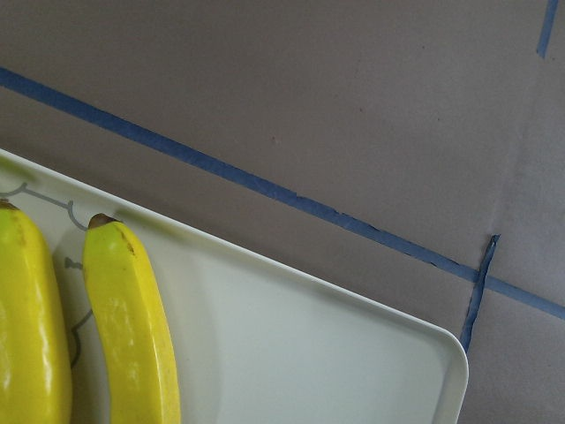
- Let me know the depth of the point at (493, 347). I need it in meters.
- about 0.326 m
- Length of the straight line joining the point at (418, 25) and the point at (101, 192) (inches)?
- about 10.4 in
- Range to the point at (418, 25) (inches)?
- about 12.6 in
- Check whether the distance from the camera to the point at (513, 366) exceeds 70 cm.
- no
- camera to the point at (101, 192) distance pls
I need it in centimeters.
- about 23.9 cm
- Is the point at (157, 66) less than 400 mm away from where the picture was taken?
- yes
